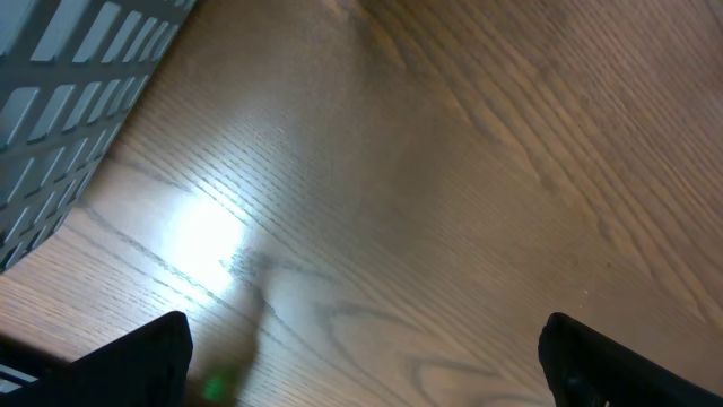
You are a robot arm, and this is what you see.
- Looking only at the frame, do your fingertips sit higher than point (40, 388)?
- yes
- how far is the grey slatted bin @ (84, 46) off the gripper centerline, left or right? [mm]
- left: 114 millimeters
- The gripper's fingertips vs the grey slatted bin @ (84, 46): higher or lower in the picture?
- lower
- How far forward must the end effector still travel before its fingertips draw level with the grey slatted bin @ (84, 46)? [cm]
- approximately 9.1 centimeters
